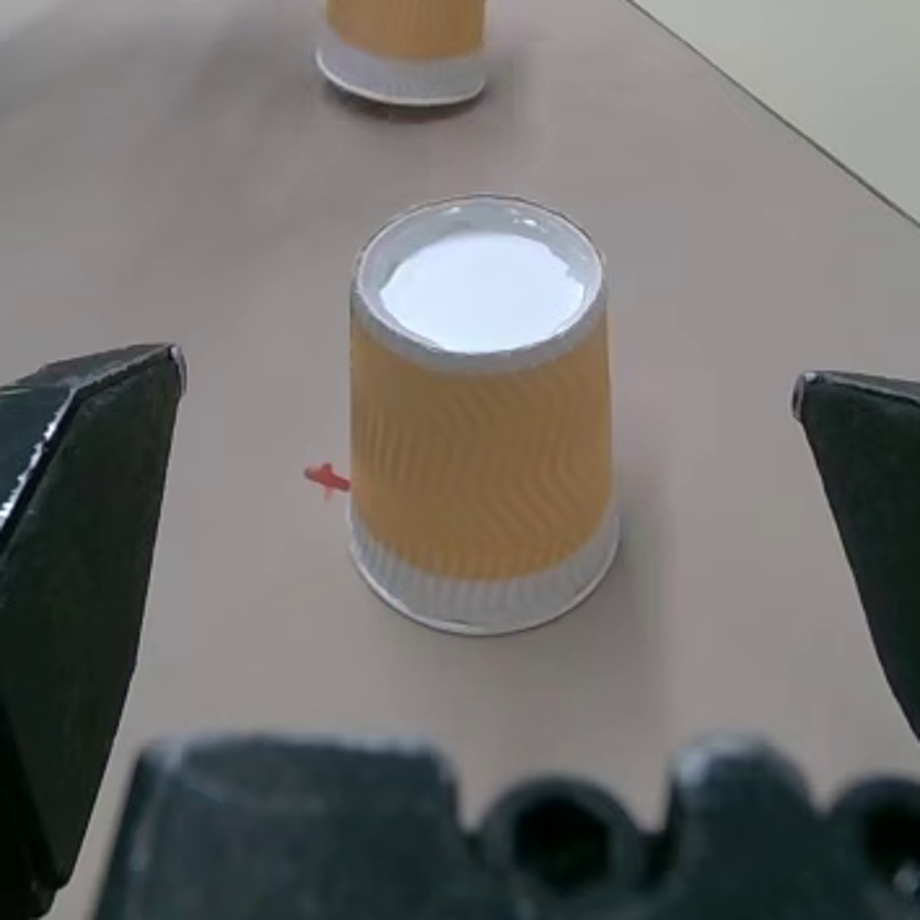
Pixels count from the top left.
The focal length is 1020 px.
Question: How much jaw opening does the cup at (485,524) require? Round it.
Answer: ~2 inches

